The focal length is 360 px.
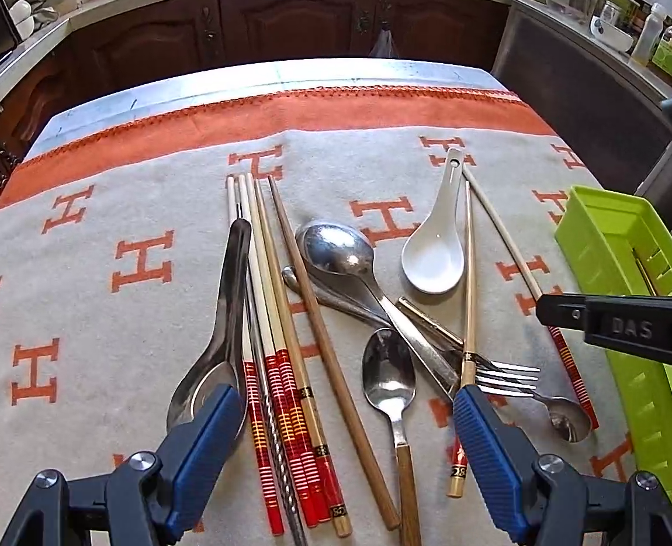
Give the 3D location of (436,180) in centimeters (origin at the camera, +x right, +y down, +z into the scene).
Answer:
(8.2, -7.7, 28.2)

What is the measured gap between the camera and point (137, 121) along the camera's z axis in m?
0.321

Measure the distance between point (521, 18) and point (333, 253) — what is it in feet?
3.024

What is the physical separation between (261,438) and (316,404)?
1.31 inches

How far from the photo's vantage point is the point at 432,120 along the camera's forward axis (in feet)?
1.118

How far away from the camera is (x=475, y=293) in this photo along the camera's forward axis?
0.208 metres

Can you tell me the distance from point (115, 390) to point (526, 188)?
0.353 m

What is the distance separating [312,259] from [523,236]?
16.6cm

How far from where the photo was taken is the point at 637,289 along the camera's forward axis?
23.2cm

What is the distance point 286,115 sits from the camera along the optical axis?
1.056ft

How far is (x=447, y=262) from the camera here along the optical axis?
228 mm

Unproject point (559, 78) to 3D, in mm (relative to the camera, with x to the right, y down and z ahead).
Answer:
(512, -466, 628)

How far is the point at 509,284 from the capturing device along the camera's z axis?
0.738 ft

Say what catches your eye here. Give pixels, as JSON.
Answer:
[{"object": "lime green plastic tray", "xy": [631, 276]}]

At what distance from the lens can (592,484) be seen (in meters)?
0.060

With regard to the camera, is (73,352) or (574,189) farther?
(574,189)

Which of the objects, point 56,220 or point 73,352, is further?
point 56,220

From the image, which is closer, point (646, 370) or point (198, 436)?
point (198, 436)
